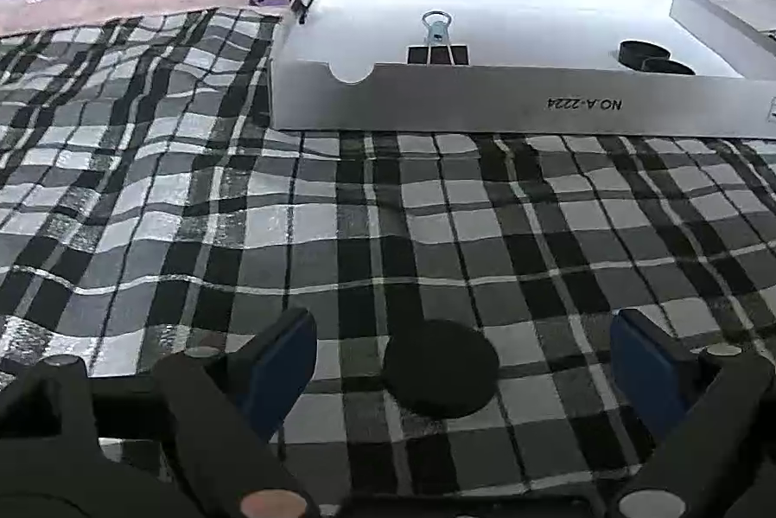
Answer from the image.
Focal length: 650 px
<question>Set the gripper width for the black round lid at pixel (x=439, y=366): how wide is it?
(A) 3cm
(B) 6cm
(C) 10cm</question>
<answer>(A) 3cm</answer>
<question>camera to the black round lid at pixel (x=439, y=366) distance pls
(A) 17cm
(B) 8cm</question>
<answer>(A) 17cm</answer>
